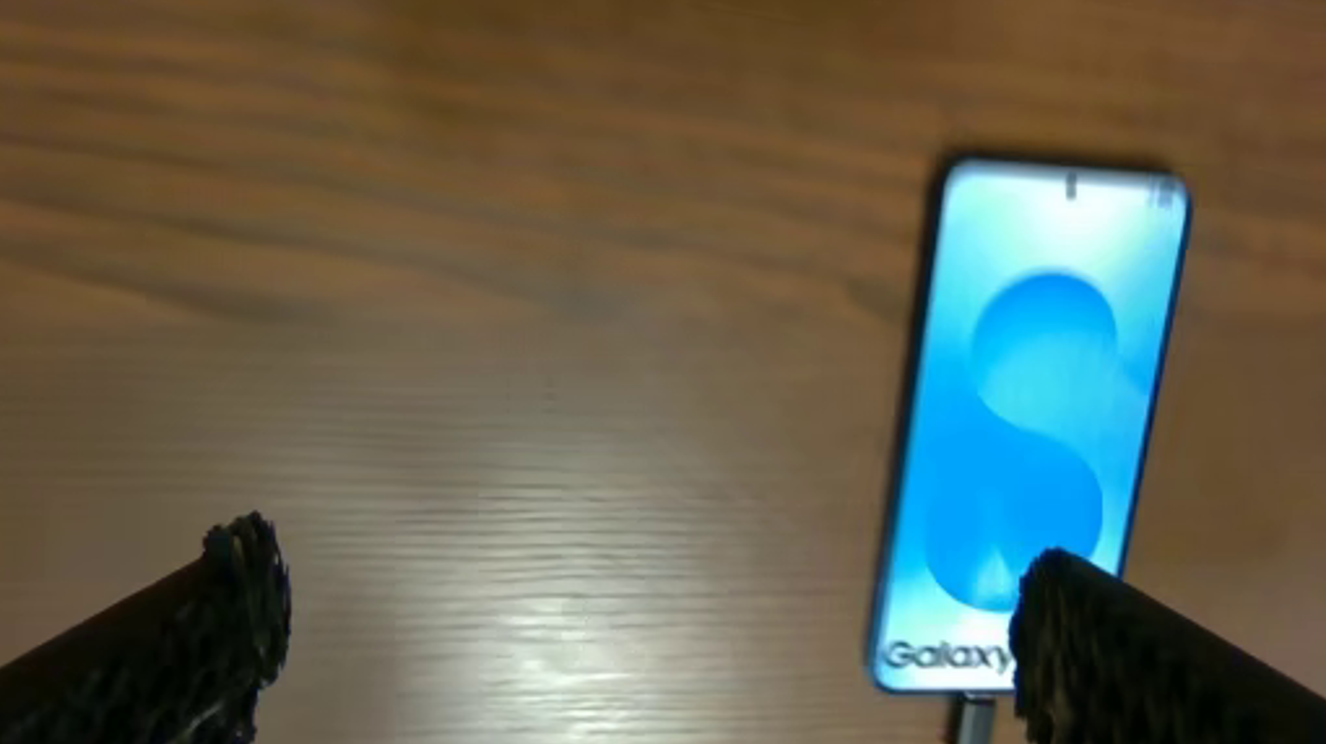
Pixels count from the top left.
- What is the real-world size of the phone at its longest (millimetres)? Spell it out.
- one hundred fifty-seven millimetres
- So how far away from us is the phone in this picture (millimetres)? Spell it out.
- two hundred thirty millimetres
